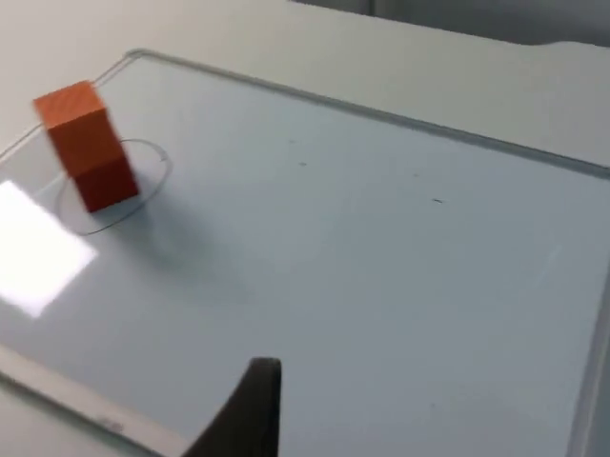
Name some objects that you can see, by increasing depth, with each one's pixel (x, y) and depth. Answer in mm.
- whiteboard: [416, 290]; 460 mm
- orange cube: [75, 120]; 465 mm

